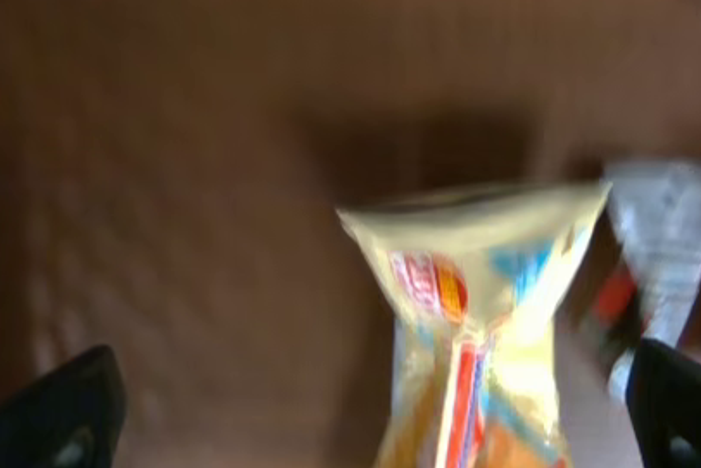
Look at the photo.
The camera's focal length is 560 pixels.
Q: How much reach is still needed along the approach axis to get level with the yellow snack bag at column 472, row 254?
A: about 14.5 centimetres
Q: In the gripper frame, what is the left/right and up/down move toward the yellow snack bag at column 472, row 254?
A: right: 4.3 centimetres and down: 7.4 centimetres
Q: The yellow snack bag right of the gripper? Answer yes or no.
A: yes
